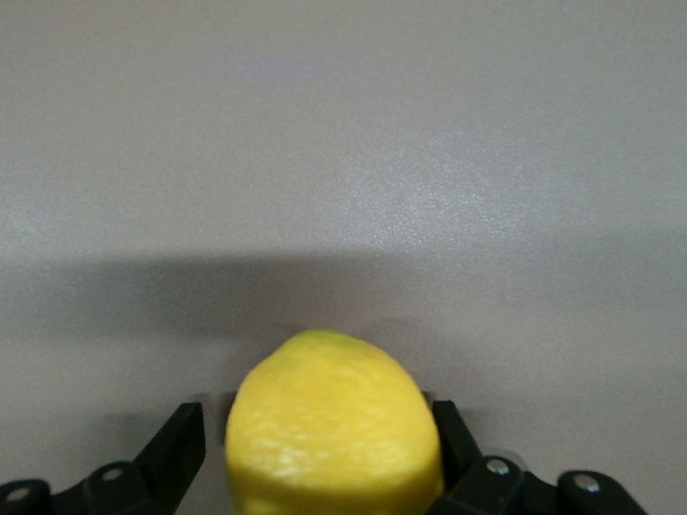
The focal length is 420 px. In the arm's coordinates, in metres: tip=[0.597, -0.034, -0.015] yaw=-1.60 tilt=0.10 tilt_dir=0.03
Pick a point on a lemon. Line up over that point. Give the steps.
Lemon: pixel (334, 424)
Spot straight below the gripper: (318, 410)
Gap right in the image ≈ 0.007 m
Gap up in the image ≈ 0.018 m, after correcting for the viewing angle (in raw pixels, the point is below the landing spot)
Image right, in the arm's axes = (cos(yaw), sin(yaw)) = (cos(-1.60), sin(-1.60)) = (-0.029, -1.000)
Image up, in the arm's axes = (-sin(yaw), cos(yaw)) = (1.000, -0.029)
Move = gap right × image right + gap up × image up = 0.007 × (-0.029, -1.000) + 0.018 × (1.000, -0.029) = (0.018, -0.008) m
Target = tip + move = (0.597, -0.034) + (0.018, -0.008) = (0.615, -0.042) m
Distance to move = √(0.018² + (-0.008)²) = 0.01970 m
Lined up before moving (within 0.02 m)? 0.01970 < 0.02, so yes
